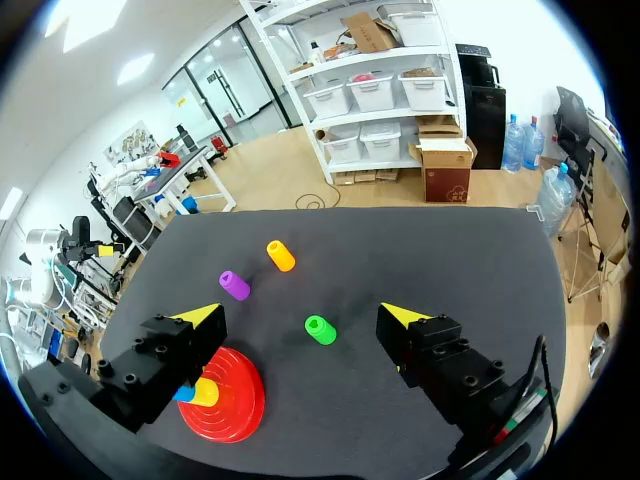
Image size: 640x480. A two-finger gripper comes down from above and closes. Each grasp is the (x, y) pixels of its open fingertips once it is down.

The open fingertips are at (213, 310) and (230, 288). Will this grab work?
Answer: No

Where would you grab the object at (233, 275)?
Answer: [[227, 298], [245, 276]]

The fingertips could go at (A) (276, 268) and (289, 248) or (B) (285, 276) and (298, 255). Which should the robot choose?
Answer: A

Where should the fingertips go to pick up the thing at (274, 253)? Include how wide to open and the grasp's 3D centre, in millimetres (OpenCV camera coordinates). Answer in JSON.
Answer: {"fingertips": [[271, 266], [293, 249]], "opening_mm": 51, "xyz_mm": [-46, 43, 375]}

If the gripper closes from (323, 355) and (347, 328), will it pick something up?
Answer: No

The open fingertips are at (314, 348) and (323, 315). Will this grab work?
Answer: Yes

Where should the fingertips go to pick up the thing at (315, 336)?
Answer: [[310, 344], [335, 318]]

